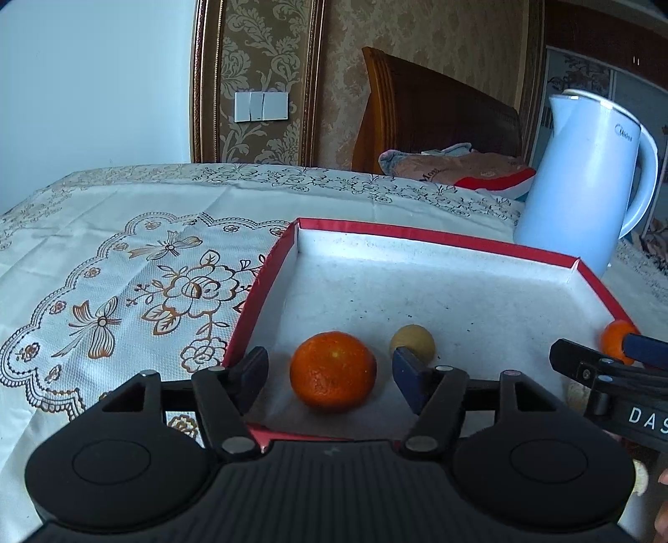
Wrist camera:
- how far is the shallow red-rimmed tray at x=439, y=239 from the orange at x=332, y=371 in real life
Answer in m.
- Estimated: 0.180 metres.
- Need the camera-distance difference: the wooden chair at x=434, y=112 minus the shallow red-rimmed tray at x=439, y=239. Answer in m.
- Roughly 0.916 metres farther from the camera.
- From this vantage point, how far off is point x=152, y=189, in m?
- Close to 0.411 metres.
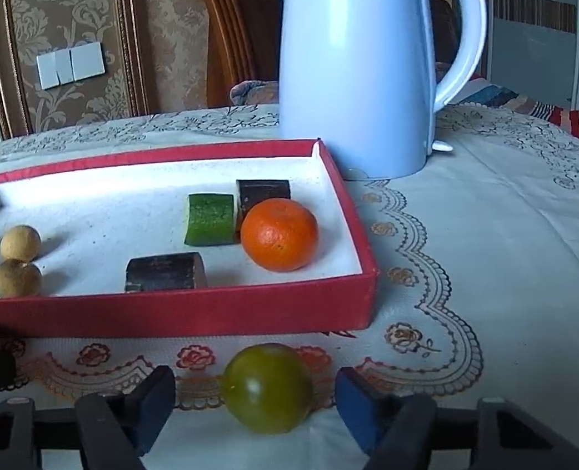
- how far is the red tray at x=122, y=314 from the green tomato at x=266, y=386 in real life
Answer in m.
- Estimated: 0.080 metres.
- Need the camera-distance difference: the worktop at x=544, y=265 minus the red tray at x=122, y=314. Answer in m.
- Roughly 0.063 metres farther from the camera.
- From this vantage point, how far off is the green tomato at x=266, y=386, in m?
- Close to 0.135 metres.
